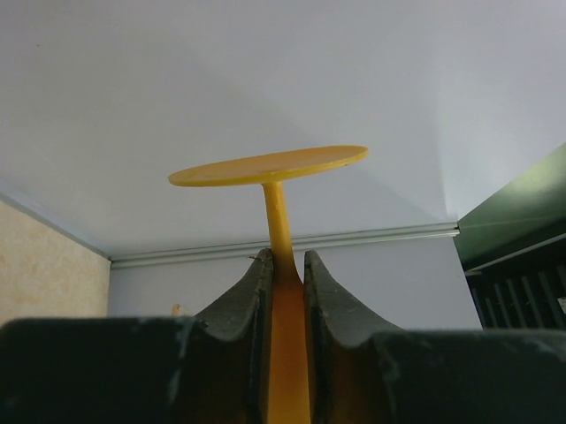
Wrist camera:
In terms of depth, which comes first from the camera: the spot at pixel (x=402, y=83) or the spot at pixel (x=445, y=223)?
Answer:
spot at pixel (x=402, y=83)
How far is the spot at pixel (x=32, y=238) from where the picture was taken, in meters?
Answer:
0.566
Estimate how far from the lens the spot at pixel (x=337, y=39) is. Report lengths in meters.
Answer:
0.351
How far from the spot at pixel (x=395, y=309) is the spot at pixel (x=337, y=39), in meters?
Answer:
0.732
